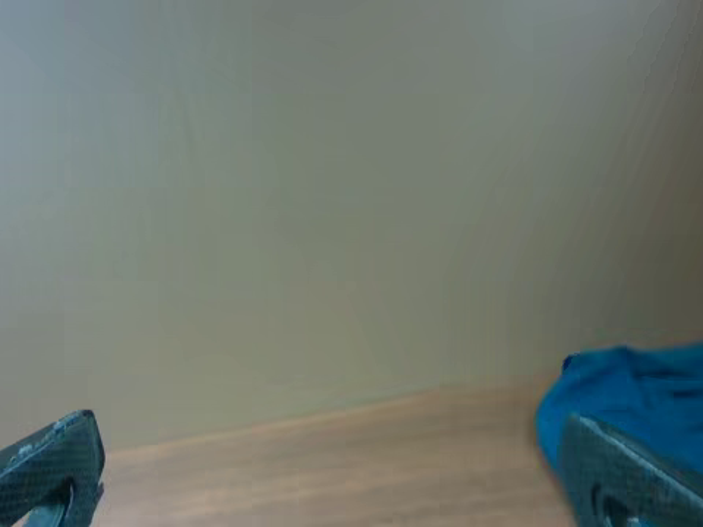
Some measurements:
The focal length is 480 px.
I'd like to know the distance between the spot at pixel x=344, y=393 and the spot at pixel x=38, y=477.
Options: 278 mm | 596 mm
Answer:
596 mm
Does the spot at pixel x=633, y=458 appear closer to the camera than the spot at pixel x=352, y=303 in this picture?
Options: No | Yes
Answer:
Yes
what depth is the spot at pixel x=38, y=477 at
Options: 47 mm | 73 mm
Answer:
73 mm
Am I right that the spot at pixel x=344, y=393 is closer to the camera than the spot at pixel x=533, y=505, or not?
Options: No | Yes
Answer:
No
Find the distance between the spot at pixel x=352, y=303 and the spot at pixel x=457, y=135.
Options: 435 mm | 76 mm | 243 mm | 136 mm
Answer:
243 mm
